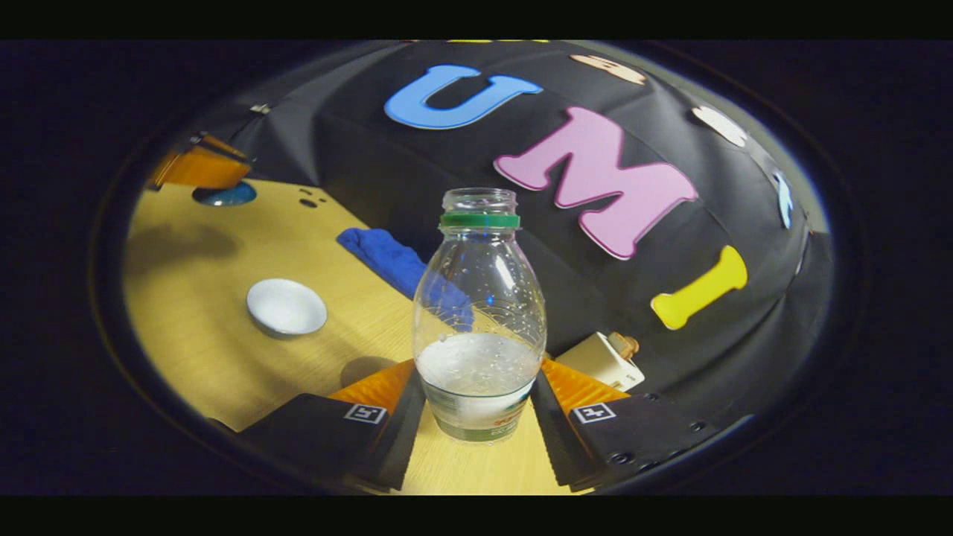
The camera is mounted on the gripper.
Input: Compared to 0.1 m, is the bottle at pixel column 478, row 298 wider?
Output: No.
